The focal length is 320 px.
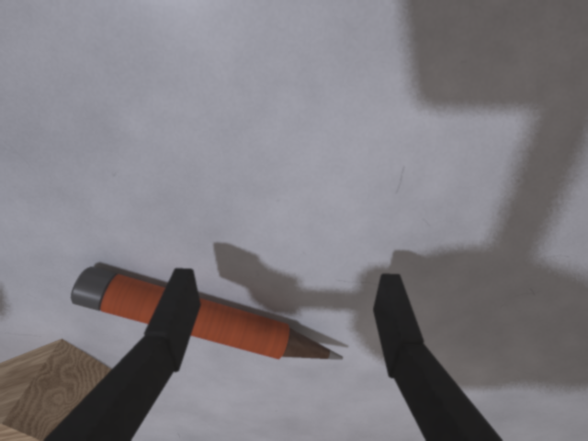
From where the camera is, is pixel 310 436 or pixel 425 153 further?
pixel 310 436

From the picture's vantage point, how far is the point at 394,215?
119 mm

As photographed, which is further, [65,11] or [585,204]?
[585,204]

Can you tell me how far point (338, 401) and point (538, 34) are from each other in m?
0.207

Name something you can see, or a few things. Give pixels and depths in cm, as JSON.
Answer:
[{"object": "marker", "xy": [209, 322], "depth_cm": 14.1}, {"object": "block", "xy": [44, 389], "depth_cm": 16.4}]

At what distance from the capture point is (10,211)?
0.128m

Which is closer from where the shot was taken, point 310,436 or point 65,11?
point 65,11

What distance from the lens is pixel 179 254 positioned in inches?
5.39

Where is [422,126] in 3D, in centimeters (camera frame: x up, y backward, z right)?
(2.9, -9.9, 3.9)

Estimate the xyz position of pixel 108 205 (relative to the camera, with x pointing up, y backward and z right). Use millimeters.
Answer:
(6, -123, -70)

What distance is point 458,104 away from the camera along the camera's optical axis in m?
0.095

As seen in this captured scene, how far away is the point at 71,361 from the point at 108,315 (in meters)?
0.044

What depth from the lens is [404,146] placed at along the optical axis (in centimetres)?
10.3

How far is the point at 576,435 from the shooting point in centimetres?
21.7

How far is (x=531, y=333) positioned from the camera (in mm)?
156

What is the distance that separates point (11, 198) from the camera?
12.4 cm

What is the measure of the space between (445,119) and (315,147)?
0.130 feet

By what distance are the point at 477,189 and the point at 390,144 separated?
0.036 meters
